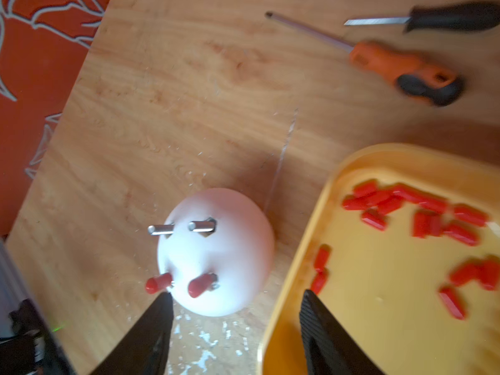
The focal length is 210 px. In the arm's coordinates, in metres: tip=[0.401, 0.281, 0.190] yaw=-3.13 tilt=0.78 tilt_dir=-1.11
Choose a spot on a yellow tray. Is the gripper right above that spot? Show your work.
Yellow tray: at (388, 269)
Going straight down, the gripper lands at: (296, 260)
Error right in the picture ≈ 0.091 m
Error up in the picture ≈ -0.003 m
Picture right, in the arm's axes = (cos(yaw), sin(yaw)) = (cos(-3.13), sin(-3.13)) = (-1.000, -0.012)
Picture up, in the arm's axes = (-sin(yaw), cos(yaw)) = (0.012, -1.000)
Move = error right * picture right + error up * picture up = 0.091 * (-1.000, -0.012) + (-0.003) * (0.012, -1.000) = (-0.091, 0.002) m
Target = tip + move = (0.401, 0.281) + (-0.091, 0.002) = (0.310, 0.283) m
Length of the move = sqrt((-0.091)^2 + 0.002^2) = 0.091 m
Lined up (within 0.02 m)? 0.091 >= 0.02, so no
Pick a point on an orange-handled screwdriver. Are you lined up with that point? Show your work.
Orange-handled screwdriver: at (426, 80)
Going straight down, the gripper lands at: (296, 260)
Error right in the picture ≈ 0.135 m
Error up in the picture ≈ 0.161 m
Picture right, in the arm's axes = (cos(yaw), sin(yaw)) = (cos(-3.13), sin(-3.13)) = (-1.000, -0.012)
Picture up, in the arm's axes = (-sin(yaw), cos(yaw)) = (0.012, -1.000)
Move = error right * picture right + error up * picture up = 0.135 * (-1.000, -0.012) + 0.161 * (0.012, -1.000) = (-0.133, -0.163) m
Target = tip + move = (0.401, 0.281) + (-0.133, -0.163) = (0.268, 0.118) m
Length of the move = sqrt((-0.133)^2 + (-0.163)^2) = 0.210 m
Lined up (within 0.02 m)? 0.210 >= 0.02, so no
